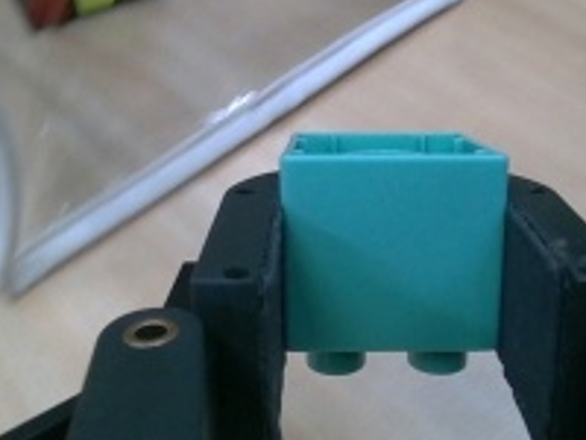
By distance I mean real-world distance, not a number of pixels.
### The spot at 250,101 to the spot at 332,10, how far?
The vector from the spot at 250,101 to the spot at 332,10 has a length of 2.6 inches.

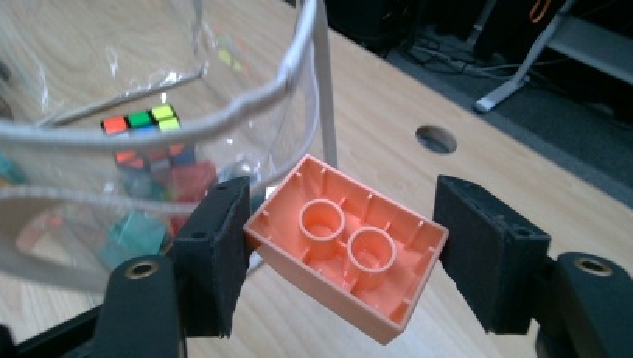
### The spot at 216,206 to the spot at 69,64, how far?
The vector from the spot at 216,206 to the spot at 69,64 has a length of 17.1 inches.

